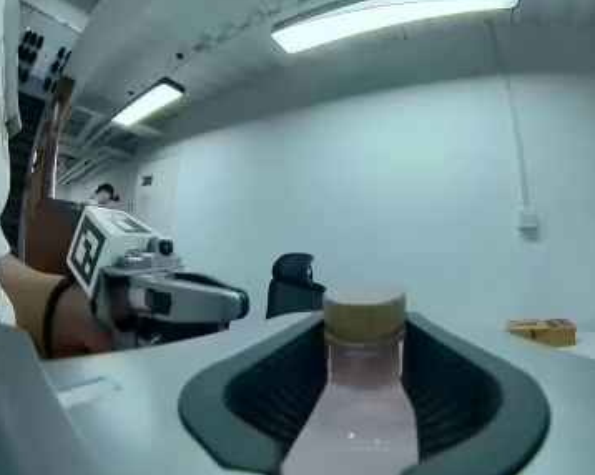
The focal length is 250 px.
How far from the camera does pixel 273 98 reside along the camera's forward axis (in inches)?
75.06

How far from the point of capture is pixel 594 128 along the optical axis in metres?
0.629

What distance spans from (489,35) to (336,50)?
109.3 centimetres

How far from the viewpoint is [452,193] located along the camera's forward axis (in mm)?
1131

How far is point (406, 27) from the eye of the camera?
3.832 feet

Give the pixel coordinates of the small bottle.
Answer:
(351,447)

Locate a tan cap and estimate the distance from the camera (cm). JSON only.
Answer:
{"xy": [366, 314], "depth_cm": 8.9}

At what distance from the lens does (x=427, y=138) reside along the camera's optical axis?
3.932 ft

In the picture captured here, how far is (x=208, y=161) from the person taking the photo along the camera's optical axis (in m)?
2.362

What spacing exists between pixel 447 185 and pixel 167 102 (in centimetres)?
222.4

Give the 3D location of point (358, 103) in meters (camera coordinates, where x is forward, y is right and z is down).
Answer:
(1.458, 0.366, -0.873)

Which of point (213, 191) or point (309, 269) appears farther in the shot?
point (213, 191)

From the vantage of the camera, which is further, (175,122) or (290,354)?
(175,122)

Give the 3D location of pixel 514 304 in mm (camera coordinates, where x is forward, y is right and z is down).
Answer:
(954, 1039, 389)

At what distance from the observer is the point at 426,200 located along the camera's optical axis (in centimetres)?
121.7

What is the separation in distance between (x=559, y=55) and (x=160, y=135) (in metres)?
4.046

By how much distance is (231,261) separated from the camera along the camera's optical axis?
210.8 cm

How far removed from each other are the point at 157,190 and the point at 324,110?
2.345m

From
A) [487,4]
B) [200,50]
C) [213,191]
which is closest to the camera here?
[487,4]
